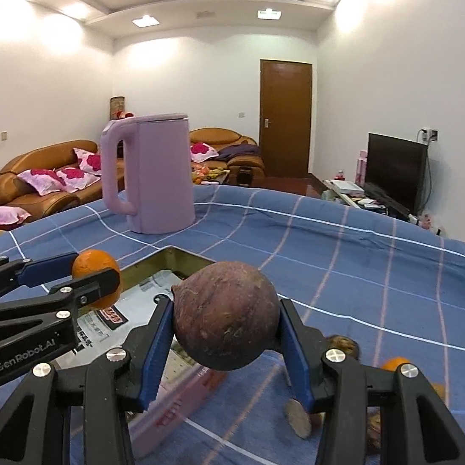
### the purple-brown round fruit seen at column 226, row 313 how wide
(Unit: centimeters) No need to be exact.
4 cm

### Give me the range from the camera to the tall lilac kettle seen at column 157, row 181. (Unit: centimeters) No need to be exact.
44 cm

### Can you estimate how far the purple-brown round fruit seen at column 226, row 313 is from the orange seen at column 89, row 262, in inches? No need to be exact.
5 in

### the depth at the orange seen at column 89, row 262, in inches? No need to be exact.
7 in

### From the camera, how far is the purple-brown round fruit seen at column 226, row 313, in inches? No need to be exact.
4 in

